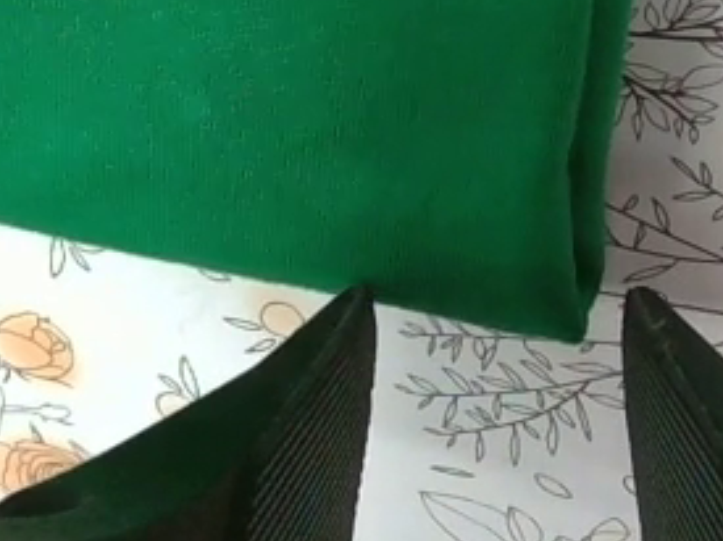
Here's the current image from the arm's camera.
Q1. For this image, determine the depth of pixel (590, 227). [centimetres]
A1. Around 14.1 centimetres.

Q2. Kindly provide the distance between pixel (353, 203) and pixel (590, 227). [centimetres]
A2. Around 3.3 centimetres.

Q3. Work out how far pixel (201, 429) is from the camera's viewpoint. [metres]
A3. Around 0.097 metres.

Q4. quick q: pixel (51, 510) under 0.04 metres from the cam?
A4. Nope.

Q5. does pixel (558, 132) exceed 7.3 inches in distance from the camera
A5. Nope.

